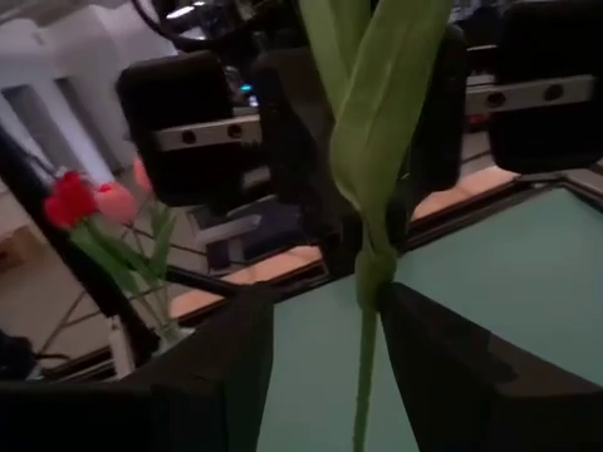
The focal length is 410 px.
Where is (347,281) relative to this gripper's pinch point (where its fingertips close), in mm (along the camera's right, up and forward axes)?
(64, -70, 542)

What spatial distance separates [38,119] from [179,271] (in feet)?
17.834

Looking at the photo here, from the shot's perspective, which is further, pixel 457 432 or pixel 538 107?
pixel 538 107

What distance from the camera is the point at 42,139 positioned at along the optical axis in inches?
196.06

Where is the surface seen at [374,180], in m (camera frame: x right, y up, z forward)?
(0.017, 0.010, 0.094)

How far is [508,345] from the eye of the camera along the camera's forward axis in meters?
0.070

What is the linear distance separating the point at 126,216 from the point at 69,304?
3.374m

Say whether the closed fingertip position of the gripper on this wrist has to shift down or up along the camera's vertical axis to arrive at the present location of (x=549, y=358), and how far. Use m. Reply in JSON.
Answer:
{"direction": "down", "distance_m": 0.116}

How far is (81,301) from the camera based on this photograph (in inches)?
126.61

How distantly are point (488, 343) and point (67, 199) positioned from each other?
0.446 m

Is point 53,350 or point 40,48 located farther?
point 40,48

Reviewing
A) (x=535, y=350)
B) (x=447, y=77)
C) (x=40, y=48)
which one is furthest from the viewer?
(x=40, y=48)

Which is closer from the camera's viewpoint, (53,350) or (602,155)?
(602,155)

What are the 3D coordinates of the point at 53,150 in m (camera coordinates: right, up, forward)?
(-3.123, 0.957, 5.046)

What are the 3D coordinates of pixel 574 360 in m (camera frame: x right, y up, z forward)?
(0.269, -0.133, 0.405)

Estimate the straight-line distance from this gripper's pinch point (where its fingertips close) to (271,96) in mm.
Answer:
67

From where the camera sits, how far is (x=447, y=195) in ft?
2.474

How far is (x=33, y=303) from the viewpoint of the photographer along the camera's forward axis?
3.570 meters

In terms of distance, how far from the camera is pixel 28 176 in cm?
54.4

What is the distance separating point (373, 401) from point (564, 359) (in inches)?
7.77

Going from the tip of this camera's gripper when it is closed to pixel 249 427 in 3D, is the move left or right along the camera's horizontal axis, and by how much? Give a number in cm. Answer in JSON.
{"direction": "left", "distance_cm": 1.8}

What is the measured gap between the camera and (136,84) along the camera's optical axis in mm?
148

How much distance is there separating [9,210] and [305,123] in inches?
224.01

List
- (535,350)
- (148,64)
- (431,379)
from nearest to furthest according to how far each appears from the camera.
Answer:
1. (431,379)
2. (148,64)
3. (535,350)

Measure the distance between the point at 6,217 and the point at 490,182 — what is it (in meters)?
5.448

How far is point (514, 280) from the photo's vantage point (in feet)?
1.712

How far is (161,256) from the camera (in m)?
0.469
